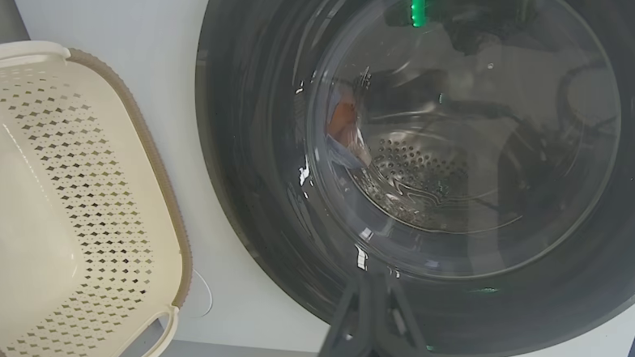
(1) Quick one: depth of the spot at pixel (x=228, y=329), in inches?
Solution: Its depth is about 21.8 inches.
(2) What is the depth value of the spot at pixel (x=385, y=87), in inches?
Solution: About 15.5 inches from the camera.
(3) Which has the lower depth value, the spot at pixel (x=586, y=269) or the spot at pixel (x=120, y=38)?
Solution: The closer one is the spot at pixel (x=586, y=269).
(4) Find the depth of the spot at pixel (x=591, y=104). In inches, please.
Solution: Close to 12.5 inches.
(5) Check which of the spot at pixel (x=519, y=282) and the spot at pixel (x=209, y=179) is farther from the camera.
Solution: Looks like the spot at pixel (x=209, y=179).
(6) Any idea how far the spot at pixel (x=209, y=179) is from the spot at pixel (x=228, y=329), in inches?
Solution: About 8.9 inches, straight-line.
